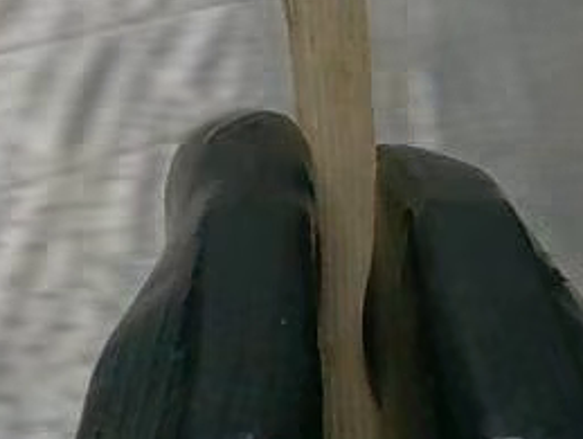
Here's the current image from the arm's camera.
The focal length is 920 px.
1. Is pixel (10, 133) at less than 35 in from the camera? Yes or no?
yes
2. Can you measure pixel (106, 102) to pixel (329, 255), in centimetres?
about 43.7 cm
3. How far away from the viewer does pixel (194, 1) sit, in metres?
about 0.592 m
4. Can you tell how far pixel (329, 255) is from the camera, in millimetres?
about 81 mm
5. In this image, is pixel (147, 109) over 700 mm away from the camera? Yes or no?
no
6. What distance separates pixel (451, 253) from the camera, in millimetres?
about 71 mm
